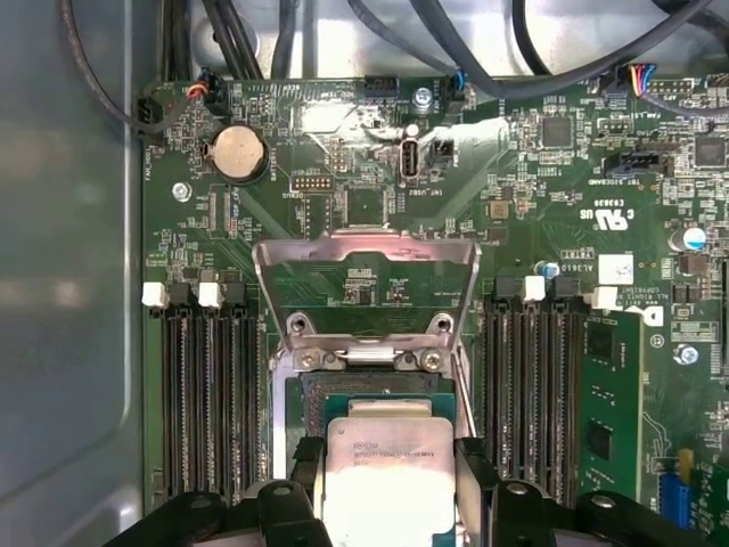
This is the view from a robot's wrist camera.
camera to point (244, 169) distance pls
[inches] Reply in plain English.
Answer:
Measured from the camera, point (244, 169) is 6.8 in away.
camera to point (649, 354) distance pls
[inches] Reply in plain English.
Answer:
Measured from the camera, point (649, 354) is 6.8 in away.
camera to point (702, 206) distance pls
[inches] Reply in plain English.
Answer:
Measured from the camera, point (702, 206) is 6.7 in away.
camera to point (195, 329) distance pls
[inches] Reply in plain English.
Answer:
Measured from the camera, point (195, 329) is 6.9 in away.
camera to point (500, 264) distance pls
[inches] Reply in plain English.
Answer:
Measured from the camera, point (500, 264) is 6.9 in away.
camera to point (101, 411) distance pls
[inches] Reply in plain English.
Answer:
Measured from the camera, point (101, 411) is 6.2 in away.
